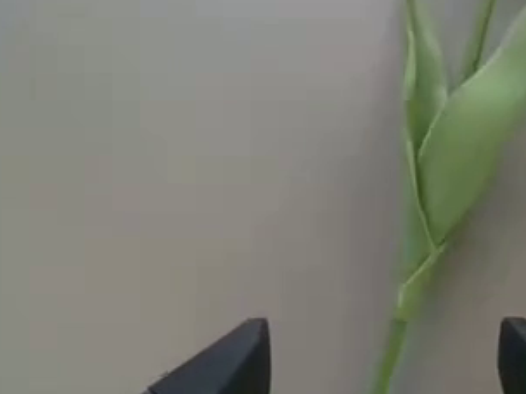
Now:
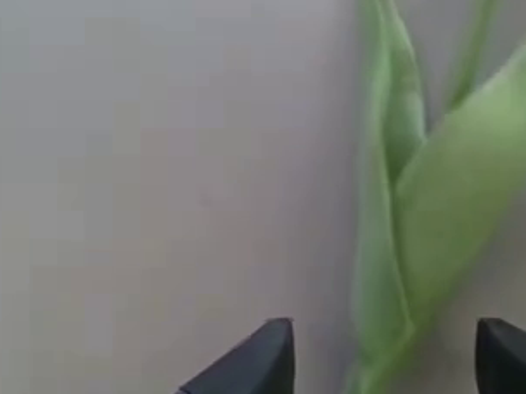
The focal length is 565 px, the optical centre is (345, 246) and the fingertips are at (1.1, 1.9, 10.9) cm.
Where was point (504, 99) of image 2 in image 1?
[494, 73]
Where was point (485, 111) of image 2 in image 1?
[480, 85]
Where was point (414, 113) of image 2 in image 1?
[438, 99]
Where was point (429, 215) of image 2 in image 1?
[443, 166]
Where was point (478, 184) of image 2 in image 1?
[480, 139]
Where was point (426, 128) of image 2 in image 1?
[444, 108]
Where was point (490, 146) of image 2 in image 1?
[485, 113]
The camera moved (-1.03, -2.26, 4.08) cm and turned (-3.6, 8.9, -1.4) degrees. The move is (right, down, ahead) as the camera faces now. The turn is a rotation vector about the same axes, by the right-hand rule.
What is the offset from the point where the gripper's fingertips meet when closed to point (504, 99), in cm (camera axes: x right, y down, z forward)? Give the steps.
Match in image 1: (494, 73)
Lens distortion: small
With the camera's turn undone = (494, 73) rotated by (3.6, -8.9, 1.4) degrees = (410, 42)
Disparity in x = 410 − 504 = -94 px
Pixels from centre = 410 − 345 = 65 px
Depth = (focal length × move right − pixels from centre × move ahead) / disparity = (565 × (-1.03) − 65 × 4.08) / (-94) = (-581.95 − 265.2) / (-94) = -847.15 / (-94) = 9.0 cm
Right of the camera = (x − centre x) × depth / focal length = (504 − 345) × 9.0 / 565 = 2.5 cm
Down from the camera = (y − centre y) × depth / focal length = (99 − 246) × 9.0 / 565 = -2.3 cm
Offset = (right, down, depth) − fingertips = (2.5, -2.3, 9.0) − (1.1, 1.9, 10.9) = (1.4, -4.2, -1.9) cm
Between the fingers? no
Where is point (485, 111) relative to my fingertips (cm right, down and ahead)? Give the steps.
Match in image 1: (480, 85)
Lens distortion: small
With the camera's turn undone = (480, 85) rotated by (3.6, -8.9, 1.4) degrees = (396, 53)
Disparity in x = 396 − 485 = -89 px
Pixels from centre = 396 − 345 = 51 px
Depth = (focal length × move right − pixels from centre × move ahead) / disparity = (565 × (-1.03) − 51 × 4.08) / (-89) = (-581.95 − 208.08) / (-89) = -790.03 / (-89) = 8.9 cm
Right of the camera = (x − centre x) × depth / focal length = (485 − 345) × 8.9 / 565 = 2.2 cm
Down from the camera = (y − centre y) × depth / focal length = (111 − 246) × 8.9 / 565 = -2.1 cm
Offset = (right, down, depth) − fingertips = (2.2, -2.1, 8.9) − (1.1, 1.9, 10.9) = (1.1, -4.0, -2.0) cm
Between the fingers? no
